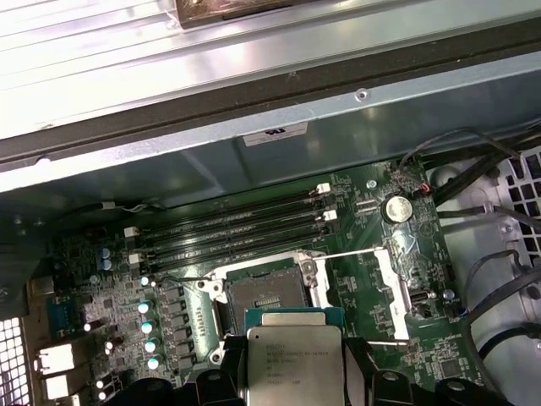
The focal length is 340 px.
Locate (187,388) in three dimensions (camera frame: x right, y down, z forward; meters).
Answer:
(-0.026, 0.057, 0.105)

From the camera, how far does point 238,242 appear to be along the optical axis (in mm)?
259

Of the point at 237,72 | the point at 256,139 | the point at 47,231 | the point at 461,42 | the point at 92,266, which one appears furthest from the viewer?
the point at 237,72

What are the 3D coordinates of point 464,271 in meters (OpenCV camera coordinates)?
(0.155, 0.051, 0.265)

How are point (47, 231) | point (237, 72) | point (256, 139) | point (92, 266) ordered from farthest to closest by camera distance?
point (237, 72), point (92, 266), point (47, 231), point (256, 139)

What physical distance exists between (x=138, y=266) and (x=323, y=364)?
16.2 cm

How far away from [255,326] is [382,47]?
26.7cm

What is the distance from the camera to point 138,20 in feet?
1.00

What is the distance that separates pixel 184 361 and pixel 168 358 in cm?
1.5

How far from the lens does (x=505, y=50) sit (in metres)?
0.12

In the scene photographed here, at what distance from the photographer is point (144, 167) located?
160mm

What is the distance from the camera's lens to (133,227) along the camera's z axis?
0.25 meters

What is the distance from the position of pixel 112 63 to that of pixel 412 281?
1.043 feet

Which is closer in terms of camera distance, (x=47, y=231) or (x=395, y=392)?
(x=395, y=392)

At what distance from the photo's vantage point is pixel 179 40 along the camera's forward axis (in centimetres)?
30.2

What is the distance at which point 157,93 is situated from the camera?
297 millimetres

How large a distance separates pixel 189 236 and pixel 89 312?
0.323ft

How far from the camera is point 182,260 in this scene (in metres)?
0.26

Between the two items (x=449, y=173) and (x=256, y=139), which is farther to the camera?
(x=449, y=173)

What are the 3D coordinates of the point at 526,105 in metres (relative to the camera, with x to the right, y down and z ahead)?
(0.140, -0.056, 0.181)

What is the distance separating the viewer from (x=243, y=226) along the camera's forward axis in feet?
0.85

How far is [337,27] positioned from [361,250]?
0.20m

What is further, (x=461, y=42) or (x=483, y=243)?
(x=483, y=243)
